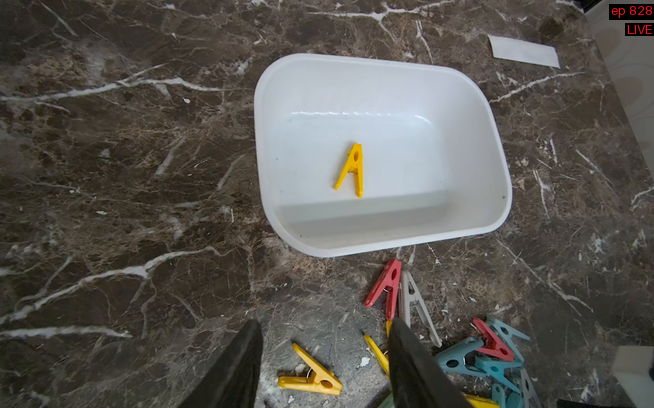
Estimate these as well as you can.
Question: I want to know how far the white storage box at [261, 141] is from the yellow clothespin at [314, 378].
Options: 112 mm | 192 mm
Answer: 192 mm

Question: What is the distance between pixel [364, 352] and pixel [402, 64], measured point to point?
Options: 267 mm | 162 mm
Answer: 267 mm

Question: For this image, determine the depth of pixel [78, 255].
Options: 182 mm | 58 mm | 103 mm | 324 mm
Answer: 182 mm

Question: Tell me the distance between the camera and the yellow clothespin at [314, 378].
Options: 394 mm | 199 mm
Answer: 199 mm

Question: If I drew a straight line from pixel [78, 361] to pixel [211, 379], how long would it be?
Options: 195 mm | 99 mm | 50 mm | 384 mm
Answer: 195 mm

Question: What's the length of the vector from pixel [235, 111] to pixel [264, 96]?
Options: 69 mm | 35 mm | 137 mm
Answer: 69 mm

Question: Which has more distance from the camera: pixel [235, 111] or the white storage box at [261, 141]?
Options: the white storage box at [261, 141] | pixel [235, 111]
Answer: pixel [235, 111]

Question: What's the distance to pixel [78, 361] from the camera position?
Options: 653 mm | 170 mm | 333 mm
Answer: 170 mm

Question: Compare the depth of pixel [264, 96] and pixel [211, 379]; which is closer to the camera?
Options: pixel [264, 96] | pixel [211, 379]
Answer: pixel [211, 379]

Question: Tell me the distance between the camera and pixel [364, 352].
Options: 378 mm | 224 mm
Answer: 224 mm

